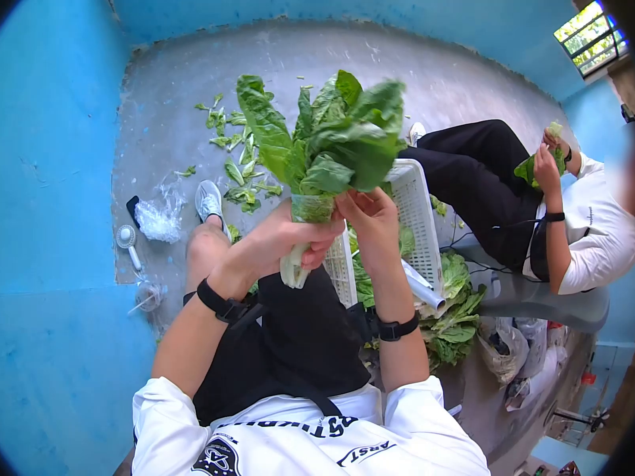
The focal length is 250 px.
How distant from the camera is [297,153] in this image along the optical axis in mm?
244

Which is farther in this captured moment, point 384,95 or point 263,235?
point 263,235

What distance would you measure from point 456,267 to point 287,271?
2.601 ft

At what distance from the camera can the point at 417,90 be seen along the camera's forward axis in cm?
124.8

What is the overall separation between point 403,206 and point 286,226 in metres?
0.825

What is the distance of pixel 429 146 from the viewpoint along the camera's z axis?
1.022m

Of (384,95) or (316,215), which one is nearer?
(384,95)

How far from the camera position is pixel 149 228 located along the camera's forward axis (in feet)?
2.609

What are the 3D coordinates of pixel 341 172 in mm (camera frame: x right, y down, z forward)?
(21, -57, 210)

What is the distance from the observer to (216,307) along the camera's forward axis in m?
0.280

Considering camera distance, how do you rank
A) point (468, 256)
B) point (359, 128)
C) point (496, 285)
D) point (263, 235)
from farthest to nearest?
1. point (496, 285)
2. point (468, 256)
3. point (263, 235)
4. point (359, 128)

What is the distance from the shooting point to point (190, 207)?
3.003ft

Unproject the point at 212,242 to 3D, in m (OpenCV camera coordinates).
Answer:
(-0.201, 0.008, 0.439)

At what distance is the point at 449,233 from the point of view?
1.184 meters

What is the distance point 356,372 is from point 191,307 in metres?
0.349

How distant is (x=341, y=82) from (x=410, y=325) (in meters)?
0.348

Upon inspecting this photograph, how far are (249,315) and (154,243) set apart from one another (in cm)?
78.1

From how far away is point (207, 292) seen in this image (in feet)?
0.922

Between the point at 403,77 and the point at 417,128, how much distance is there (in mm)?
448

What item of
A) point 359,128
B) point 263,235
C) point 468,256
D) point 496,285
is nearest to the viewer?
point 359,128

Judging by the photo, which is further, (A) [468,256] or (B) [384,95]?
(A) [468,256]

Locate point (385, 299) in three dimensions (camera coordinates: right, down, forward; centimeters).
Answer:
(9.5, 8.6, 32.6)

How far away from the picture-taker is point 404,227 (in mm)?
962
